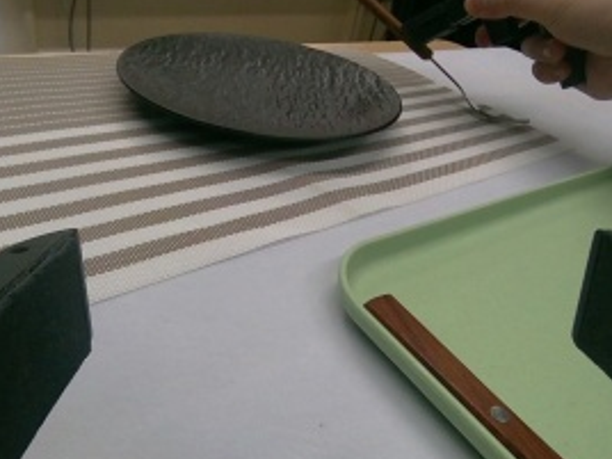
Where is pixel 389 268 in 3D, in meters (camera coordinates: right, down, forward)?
(0.039, 0.018, 0.237)

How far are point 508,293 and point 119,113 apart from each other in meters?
0.260

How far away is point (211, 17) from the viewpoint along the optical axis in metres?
1.656

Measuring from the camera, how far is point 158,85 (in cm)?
34.2

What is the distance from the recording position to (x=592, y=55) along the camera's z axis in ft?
1.247

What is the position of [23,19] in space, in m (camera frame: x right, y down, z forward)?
(-0.803, -0.598, 1.367)

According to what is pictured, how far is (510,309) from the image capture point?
23.1 centimetres

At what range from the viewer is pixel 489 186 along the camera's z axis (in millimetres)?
340

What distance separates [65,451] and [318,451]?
3.01 inches

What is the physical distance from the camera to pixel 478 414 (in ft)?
0.537

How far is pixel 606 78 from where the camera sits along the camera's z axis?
379 mm

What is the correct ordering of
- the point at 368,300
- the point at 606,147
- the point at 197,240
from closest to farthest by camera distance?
the point at 368,300 < the point at 197,240 < the point at 606,147

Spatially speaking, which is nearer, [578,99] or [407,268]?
[407,268]

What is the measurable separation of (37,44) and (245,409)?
60.51 inches

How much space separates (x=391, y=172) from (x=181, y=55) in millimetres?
199

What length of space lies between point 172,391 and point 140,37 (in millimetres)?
1598

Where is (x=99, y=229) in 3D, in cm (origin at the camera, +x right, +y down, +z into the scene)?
(-9.5, 0.0, 22.3)

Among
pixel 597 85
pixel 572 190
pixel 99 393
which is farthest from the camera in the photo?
pixel 597 85

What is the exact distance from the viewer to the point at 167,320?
0.617ft

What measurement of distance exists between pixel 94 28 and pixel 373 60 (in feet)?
3.955

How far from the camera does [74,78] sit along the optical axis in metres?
0.361

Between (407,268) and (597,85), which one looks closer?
(407,268)
